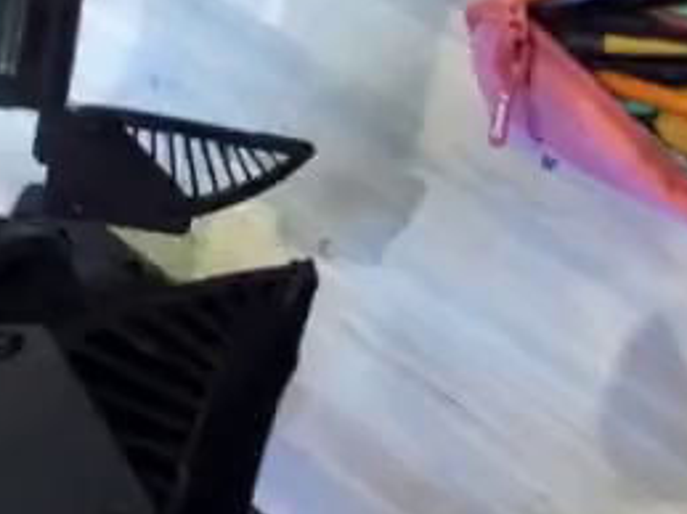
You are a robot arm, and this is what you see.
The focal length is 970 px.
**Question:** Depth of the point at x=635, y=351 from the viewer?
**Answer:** 45.2 centimeters

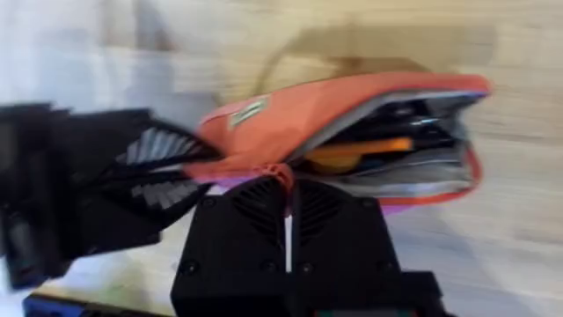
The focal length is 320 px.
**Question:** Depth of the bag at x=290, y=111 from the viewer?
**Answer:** 21.9 centimeters

